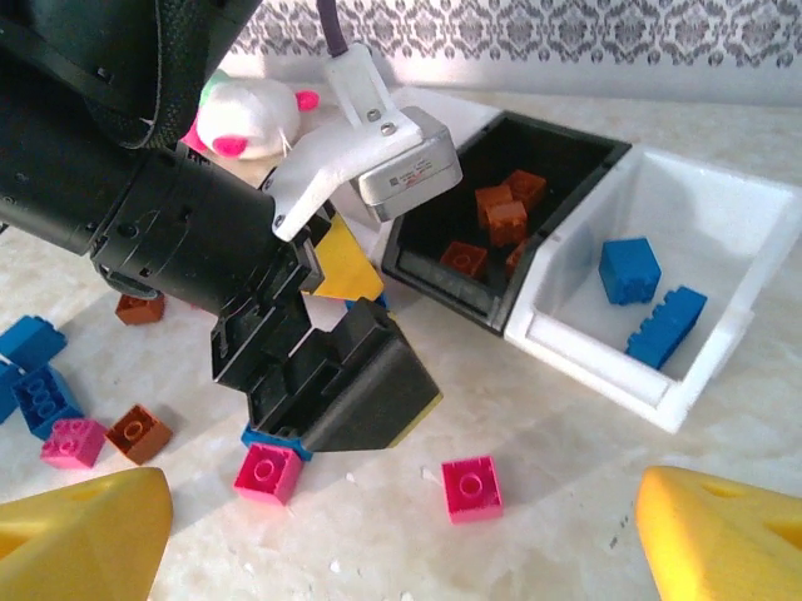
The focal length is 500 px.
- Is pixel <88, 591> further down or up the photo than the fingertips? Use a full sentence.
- In the photo, pixel <88, 591> appears further down.
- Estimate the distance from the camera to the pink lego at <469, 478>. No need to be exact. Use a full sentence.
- The distance from the camera to the pink lego at <469, 478> is 29 cm.
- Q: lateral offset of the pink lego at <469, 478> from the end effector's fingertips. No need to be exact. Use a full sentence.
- Seen from the wrist camera, the pink lego at <469, 478> is offset from the fingertips by 4 cm right.
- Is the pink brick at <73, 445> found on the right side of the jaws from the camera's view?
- no
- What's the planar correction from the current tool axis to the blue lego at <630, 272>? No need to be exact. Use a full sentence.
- In the gripper's own frame, pointing the fingers straight at the blue lego at <630, 272> calls for a shift of 17 cm right and 6 cm down.
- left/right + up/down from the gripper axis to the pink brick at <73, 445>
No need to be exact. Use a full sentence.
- The in-plane displacement from the gripper axis to the pink brick at <73, 445> amounts to 24 cm left and 17 cm down.
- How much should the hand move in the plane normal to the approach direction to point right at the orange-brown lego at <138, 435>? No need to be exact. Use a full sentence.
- The sideways and vertical offset from the gripper's axis to the orange-brown lego at <138, 435> is 19 cm left and 16 cm down.
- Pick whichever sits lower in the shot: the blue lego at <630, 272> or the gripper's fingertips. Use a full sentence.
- The gripper's fingertips are lower in the shot.
